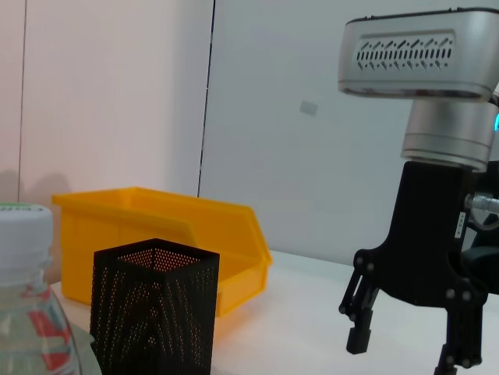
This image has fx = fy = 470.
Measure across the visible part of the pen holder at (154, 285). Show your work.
True size ≈ 9.6 cm
Opposite edges: (91, 304), (214, 311)
Size in pixels = √((214 − 91)² + (311 − 304)²) = 123 px
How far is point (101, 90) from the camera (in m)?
0.65
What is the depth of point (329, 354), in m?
0.47
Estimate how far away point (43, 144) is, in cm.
57.5
